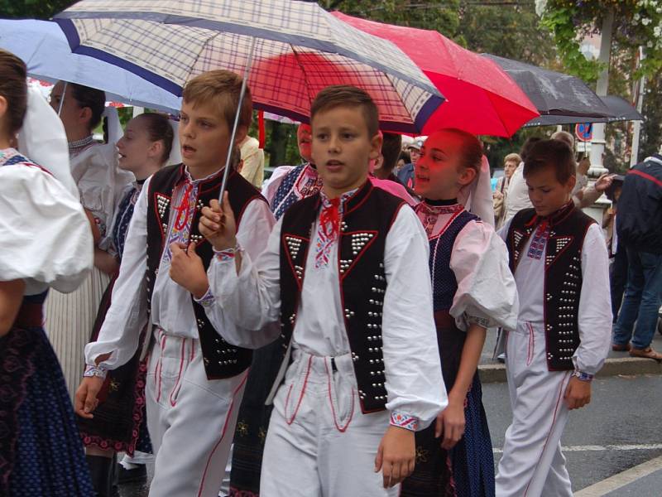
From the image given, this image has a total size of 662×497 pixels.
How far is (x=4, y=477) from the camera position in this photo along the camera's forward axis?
2.88 metres

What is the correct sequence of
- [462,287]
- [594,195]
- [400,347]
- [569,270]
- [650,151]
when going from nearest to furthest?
[400,347], [462,287], [569,270], [594,195], [650,151]

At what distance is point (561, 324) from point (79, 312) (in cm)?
228

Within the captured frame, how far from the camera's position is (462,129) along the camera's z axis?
441cm

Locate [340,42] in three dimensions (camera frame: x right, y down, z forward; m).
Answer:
(0.03, -0.61, 3.09)

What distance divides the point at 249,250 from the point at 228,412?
1.91ft

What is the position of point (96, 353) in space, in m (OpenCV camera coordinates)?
(-0.83, 0.37, 3.70)

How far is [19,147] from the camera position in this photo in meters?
3.06

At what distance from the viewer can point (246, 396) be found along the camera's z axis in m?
3.90

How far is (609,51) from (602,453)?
502cm

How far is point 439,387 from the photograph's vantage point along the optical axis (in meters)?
3.04

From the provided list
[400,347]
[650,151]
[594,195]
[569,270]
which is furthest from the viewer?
[650,151]

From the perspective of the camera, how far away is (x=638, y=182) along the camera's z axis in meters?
9.59

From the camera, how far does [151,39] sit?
4.15 m

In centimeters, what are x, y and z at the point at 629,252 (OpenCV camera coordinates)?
(287, 4, 1007)

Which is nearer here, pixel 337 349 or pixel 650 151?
pixel 337 349

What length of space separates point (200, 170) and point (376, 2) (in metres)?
21.3

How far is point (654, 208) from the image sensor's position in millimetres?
9531

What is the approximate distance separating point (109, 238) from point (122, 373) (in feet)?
2.27

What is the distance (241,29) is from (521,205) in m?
7.40

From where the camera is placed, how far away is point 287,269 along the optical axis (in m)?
3.32

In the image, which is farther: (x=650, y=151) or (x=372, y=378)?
(x=650, y=151)

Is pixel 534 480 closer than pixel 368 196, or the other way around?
pixel 368 196
